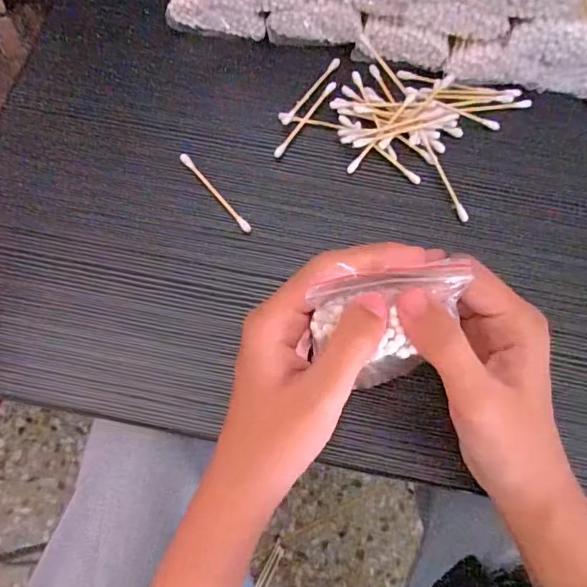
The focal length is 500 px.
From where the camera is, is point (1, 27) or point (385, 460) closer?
point (385, 460)

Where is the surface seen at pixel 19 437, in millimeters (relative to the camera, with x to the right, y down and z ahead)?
(-408, 215, 740)

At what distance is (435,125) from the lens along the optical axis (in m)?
0.33

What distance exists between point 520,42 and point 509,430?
0.814 feet

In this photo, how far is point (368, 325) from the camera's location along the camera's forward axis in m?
0.21

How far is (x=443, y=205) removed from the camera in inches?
12.73

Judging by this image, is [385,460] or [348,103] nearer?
[385,460]

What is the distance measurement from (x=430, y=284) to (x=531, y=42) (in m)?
0.20

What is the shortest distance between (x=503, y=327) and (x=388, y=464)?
0.10 metres

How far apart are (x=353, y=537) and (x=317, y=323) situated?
0.59m

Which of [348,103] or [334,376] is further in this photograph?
[348,103]

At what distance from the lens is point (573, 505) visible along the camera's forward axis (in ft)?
0.72

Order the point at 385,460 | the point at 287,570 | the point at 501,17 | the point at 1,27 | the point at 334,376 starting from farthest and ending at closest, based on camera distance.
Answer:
the point at 287,570, the point at 1,27, the point at 501,17, the point at 385,460, the point at 334,376

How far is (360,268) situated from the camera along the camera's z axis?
21.7cm

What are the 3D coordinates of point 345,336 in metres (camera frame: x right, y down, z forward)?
(0.021, 0.018, 0.206)

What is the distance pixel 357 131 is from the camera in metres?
0.32

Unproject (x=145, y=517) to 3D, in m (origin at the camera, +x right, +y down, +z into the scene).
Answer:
(-0.081, 0.122, 0.270)

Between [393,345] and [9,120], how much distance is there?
0.30 meters

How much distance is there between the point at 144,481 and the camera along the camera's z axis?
27.4cm

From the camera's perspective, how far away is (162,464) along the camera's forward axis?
0.28 metres

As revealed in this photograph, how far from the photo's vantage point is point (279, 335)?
8.36 inches

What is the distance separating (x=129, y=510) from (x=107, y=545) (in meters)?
0.02

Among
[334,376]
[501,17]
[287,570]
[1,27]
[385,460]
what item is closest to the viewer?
[334,376]
